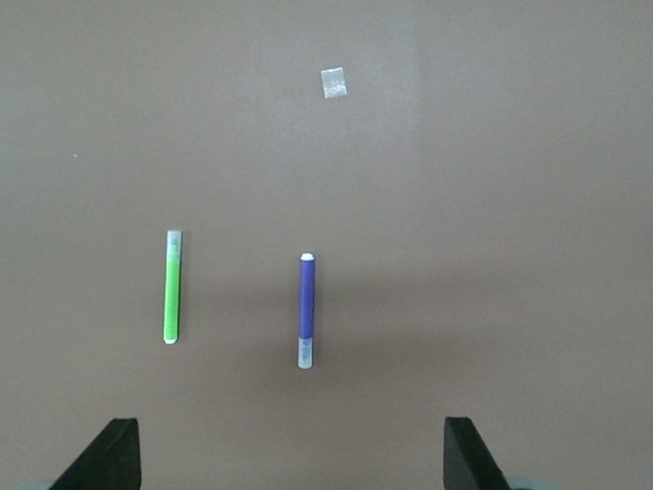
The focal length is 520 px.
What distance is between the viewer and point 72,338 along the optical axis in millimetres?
581

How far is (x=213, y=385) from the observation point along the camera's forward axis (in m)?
0.589

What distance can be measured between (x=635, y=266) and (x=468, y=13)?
328 mm

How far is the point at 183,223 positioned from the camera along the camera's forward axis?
0.566 m

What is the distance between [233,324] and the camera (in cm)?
58.0

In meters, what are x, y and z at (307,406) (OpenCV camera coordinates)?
(-0.022, 0.184, 0.591)

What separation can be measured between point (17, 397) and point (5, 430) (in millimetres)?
44

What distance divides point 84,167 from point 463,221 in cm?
41.6

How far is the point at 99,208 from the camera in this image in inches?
22.13

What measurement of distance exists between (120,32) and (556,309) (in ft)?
1.842

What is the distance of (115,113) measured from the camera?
551mm

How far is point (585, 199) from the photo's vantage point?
55.5 cm

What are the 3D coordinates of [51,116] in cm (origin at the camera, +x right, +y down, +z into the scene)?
(-29.8, -14.0, 55.2)

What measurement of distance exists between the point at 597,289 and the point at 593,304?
1.7 cm

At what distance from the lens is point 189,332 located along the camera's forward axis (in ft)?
1.907

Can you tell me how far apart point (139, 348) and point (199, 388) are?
0.081 meters

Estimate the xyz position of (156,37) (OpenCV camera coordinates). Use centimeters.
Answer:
(-18.2, -22.2, 54.4)

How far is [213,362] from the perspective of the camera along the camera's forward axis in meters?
0.585
